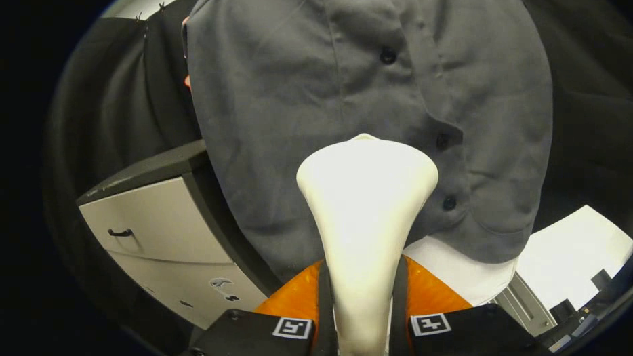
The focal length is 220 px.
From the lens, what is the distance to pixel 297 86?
195mm

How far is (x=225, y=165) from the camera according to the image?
8.66 inches

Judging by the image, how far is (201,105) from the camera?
20.2 cm

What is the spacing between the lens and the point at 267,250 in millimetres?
236

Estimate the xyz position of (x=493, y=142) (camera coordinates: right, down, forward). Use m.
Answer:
(0.191, -0.042, 0.177)

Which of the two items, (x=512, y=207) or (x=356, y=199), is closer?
(x=356, y=199)

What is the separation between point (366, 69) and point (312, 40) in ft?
0.22

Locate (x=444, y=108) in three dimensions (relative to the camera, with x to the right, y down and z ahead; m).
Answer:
(0.124, -0.078, 0.177)

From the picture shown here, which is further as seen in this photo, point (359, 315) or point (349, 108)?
point (349, 108)

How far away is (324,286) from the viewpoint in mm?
107

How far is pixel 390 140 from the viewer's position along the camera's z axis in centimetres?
18.6

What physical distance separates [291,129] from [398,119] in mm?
103

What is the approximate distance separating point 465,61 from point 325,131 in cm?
17.6

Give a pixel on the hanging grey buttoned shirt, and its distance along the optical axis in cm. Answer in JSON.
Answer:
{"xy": [302, 94], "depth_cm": 19.7}

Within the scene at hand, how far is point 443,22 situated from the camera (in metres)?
0.15

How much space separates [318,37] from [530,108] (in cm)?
25.8

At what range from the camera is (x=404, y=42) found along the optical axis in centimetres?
15.9

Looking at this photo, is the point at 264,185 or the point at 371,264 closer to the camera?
the point at 371,264
